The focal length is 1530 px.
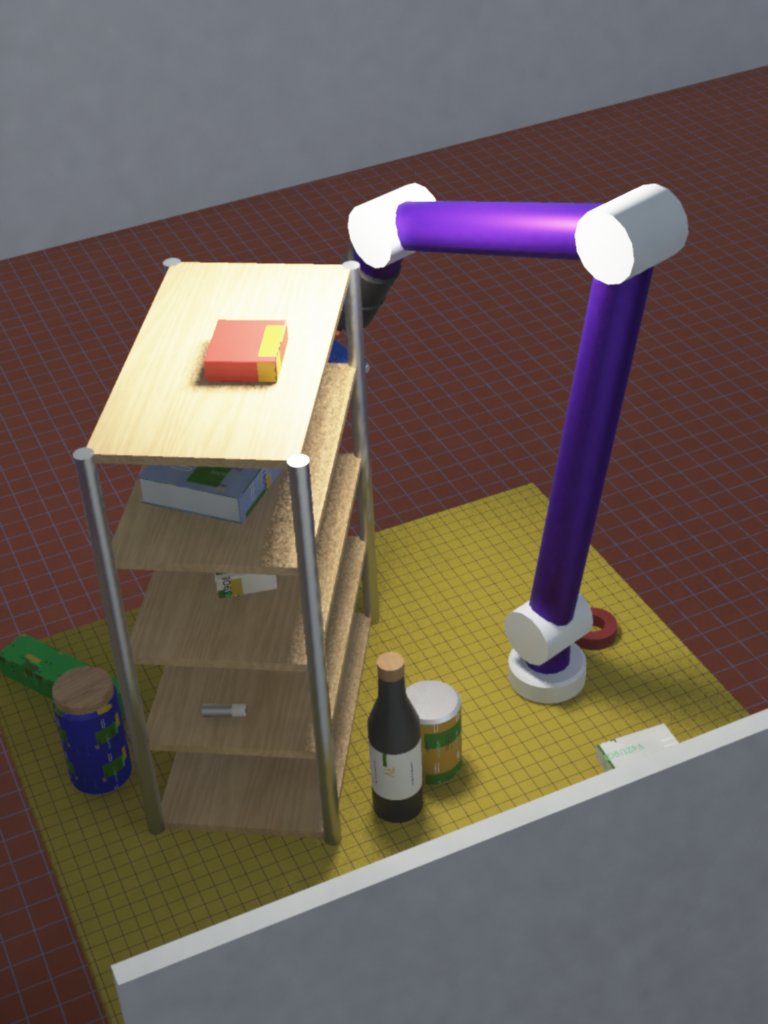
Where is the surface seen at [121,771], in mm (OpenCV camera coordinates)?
(-317, 313, 1849)

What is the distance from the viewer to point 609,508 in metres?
3.396

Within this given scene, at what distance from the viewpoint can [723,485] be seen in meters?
3.446

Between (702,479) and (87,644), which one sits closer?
(87,644)

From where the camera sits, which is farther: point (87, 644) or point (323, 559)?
point (87, 644)

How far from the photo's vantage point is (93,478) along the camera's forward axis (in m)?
1.491

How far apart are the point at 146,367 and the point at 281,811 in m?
0.560

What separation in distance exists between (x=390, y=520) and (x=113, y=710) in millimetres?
1646

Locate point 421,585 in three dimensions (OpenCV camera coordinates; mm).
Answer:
(52, 103, 2144)

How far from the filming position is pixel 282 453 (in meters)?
1.469

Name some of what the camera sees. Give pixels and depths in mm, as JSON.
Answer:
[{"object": "box", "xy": [246, 350], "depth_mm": 1574}, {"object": "battery", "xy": [224, 710], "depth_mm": 1742}]

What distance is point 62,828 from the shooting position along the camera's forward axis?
1.817 meters

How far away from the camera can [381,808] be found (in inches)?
70.71

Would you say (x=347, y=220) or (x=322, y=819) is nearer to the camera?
(x=322, y=819)

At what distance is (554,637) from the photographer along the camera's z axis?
1.883 m

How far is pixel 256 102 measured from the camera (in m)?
4.555

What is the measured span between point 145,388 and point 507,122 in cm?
367.8

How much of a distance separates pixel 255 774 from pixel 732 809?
659 millimetres
